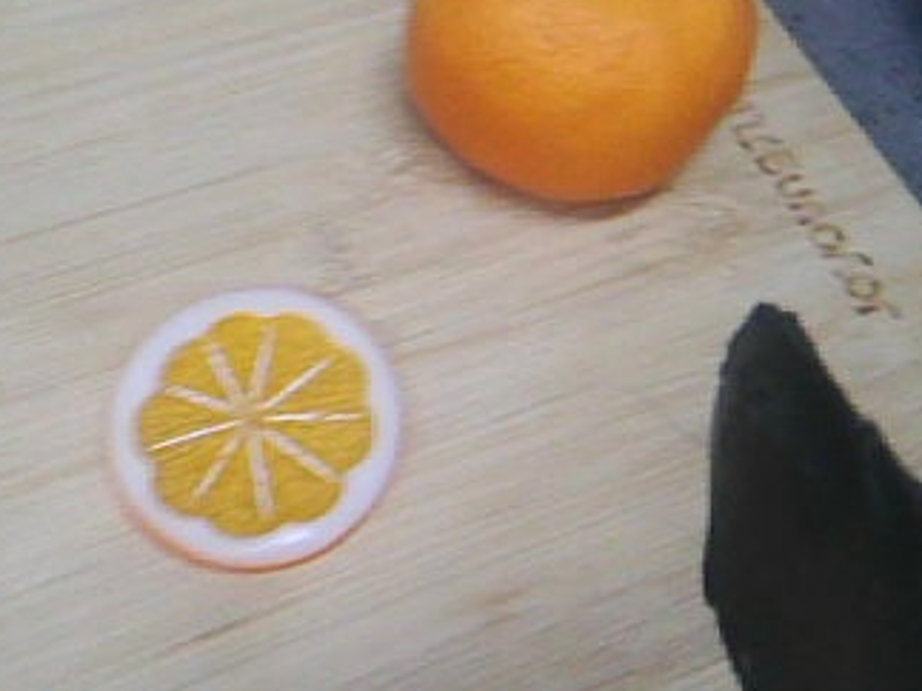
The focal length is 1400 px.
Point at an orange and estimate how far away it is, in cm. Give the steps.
Position in the image: (583, 29)
Edges: (406, 37), (755, 37)
Size in the image = 755 − 406 = 349 px
Real size ≈ 7.2 cm
Distance = focal length × real size ÷ size in the image = 1400 × 7.2 ÷ 349 = 28.9 cm
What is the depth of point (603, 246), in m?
0.307
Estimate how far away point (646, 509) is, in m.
0.269
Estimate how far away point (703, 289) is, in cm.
30.1
